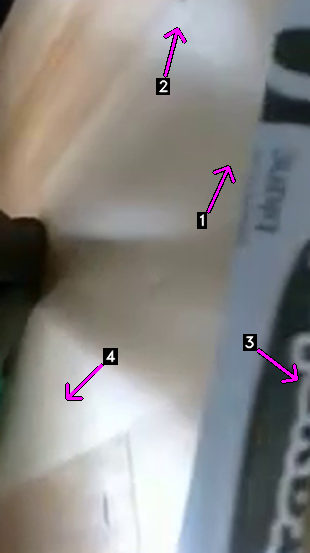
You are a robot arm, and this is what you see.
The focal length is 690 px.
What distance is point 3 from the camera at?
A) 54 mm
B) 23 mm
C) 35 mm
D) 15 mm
A
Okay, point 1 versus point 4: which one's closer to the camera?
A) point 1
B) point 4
A
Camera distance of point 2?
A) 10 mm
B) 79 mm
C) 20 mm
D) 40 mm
B
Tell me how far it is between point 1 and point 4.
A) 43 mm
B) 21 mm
A
